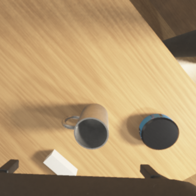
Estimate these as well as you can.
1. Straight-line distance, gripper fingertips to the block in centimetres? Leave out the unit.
33.4
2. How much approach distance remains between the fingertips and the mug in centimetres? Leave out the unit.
29.0
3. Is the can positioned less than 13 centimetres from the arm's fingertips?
nope
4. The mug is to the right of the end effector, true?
yep
